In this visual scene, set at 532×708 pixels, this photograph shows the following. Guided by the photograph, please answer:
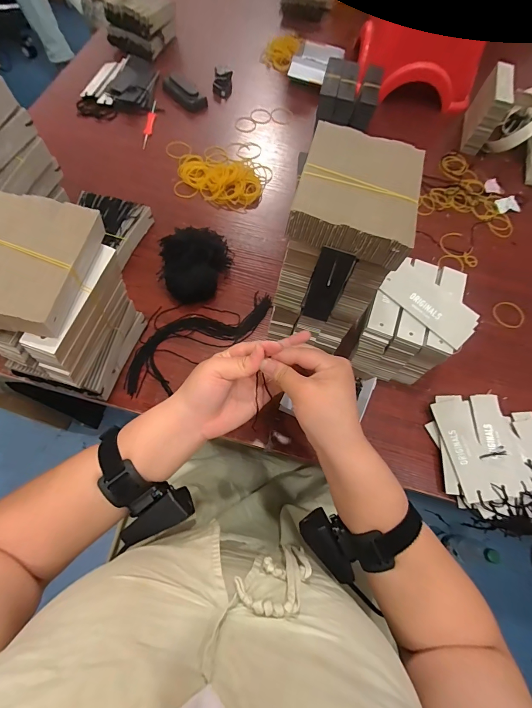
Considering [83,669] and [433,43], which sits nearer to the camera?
[83,669]

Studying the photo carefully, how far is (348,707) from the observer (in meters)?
0.181

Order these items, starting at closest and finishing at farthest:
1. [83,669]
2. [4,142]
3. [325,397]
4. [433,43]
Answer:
1. [83,669]
2. [325,397]
3. [4,142]
4. [433,43]

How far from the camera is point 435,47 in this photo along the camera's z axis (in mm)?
695

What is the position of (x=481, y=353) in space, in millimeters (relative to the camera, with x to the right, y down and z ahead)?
(339, -1, 535)

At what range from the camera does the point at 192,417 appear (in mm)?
326

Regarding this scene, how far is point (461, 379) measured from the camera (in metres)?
0.514

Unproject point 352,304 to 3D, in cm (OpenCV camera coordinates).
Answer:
(9.7, -5.5, 38.0)

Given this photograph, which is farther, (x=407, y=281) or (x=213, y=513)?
(x=213, y=513)

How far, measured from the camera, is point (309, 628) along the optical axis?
0.226 m

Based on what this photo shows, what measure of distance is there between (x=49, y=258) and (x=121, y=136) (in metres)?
0.498

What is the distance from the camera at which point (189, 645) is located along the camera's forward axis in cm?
20.0

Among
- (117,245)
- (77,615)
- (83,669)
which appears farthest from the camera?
(117,245)

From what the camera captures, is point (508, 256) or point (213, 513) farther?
point (508, 256)

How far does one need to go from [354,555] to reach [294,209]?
319 mm

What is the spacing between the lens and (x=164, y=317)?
0.520m

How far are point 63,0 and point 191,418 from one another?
223.2 centimetres

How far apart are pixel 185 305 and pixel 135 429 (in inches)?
9.61

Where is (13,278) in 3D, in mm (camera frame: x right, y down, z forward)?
(-218, -65, 293)

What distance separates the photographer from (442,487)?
437mm

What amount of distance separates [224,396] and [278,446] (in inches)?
6.06

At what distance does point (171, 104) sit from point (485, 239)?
0.680 metres

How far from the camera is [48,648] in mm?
187
